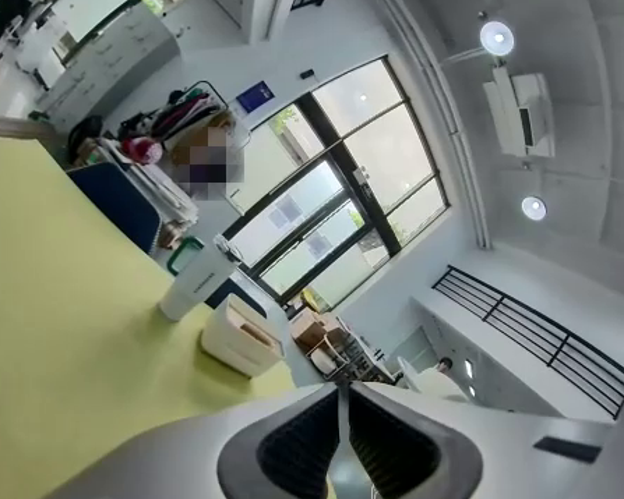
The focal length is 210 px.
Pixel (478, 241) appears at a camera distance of 468 centimetres.
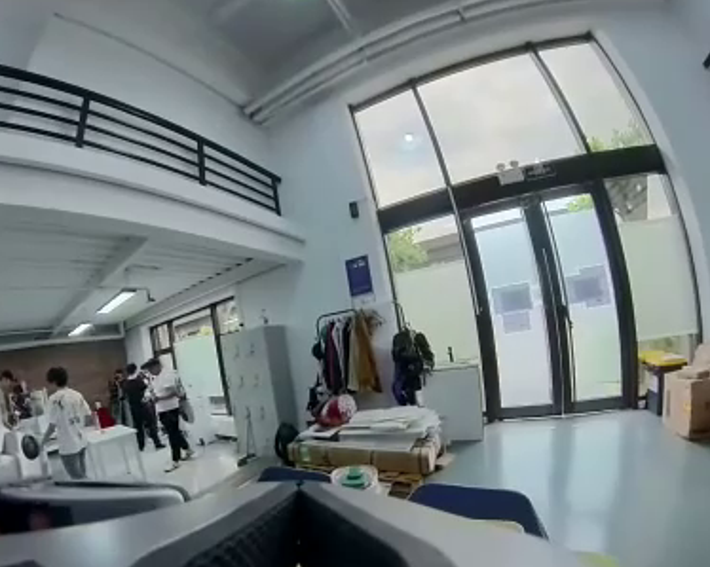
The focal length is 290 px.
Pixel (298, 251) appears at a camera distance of 398 centimetres.
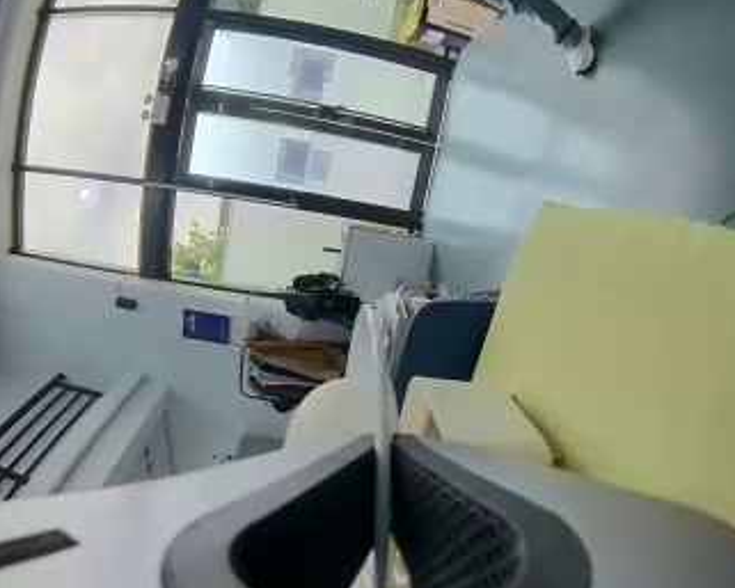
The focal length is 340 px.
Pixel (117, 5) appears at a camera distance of 247 centimetres.
